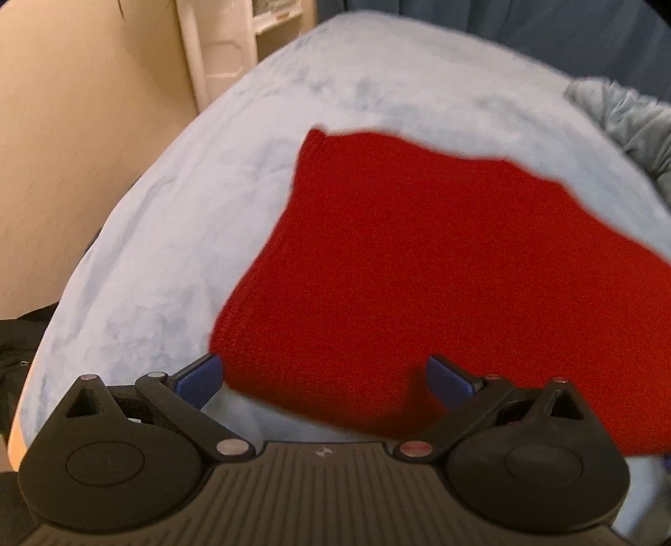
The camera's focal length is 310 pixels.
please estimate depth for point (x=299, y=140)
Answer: 34.0 cm.
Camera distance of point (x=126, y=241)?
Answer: 26.1 cm.
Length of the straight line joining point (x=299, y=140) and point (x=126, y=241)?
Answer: 22.3 cm.
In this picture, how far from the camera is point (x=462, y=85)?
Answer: 50.4 cm.
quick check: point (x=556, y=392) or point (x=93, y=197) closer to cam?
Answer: Point (x=556, y=392).
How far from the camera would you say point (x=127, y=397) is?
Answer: 8.0 cm.
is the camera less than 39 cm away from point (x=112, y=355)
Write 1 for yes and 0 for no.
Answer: 1
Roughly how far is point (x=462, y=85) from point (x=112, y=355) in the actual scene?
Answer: 70.9 cm.
